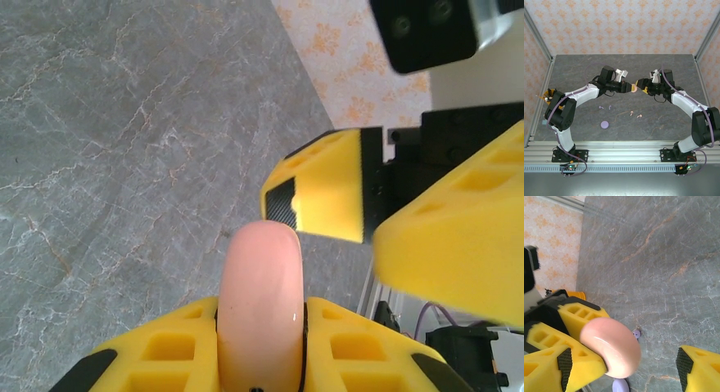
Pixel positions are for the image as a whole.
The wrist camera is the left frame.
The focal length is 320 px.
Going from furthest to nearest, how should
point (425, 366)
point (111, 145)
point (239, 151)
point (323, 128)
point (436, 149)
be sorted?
point (323, 128) → point (239, 151) → point (111, 145) → point (436, 149) → point (425, 366)

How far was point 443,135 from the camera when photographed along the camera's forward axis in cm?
13.8

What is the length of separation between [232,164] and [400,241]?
271 mm

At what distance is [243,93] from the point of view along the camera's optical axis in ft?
1.263

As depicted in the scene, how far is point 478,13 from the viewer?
113mm

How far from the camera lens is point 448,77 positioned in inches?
5.78

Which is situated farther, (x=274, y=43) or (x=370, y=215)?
(x=274, y=43)

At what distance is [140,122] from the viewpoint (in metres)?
0.261

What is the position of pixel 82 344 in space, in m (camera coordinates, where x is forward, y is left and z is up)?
(0.188, 0.103, -0.087)

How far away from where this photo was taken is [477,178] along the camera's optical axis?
7.9 cm

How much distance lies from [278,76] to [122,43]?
248 millimetres

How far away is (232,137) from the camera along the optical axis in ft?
1.133

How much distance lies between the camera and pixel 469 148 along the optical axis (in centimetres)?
13.0

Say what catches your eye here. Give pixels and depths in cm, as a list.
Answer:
- case (262, 302): 6.7 cm

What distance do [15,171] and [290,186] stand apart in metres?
0.161

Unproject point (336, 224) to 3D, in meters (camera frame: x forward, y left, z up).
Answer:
(0.155, -0.038, -0.014)

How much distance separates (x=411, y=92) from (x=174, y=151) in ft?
1.486

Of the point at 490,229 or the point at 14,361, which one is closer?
the point at 490,229
